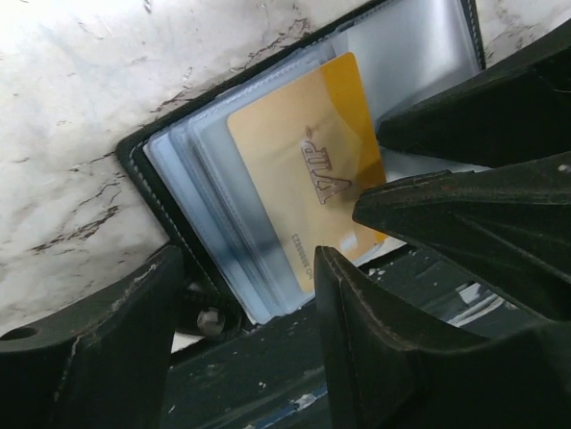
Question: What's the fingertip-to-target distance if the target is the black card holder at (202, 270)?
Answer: 1.1 inches.

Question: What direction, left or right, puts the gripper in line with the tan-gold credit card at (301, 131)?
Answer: Right.

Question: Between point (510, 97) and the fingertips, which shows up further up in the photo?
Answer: Point (510, 97).

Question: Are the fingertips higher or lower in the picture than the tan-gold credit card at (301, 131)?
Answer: Lower.

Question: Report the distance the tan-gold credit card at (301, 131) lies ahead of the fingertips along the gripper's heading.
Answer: 1.6 inches.

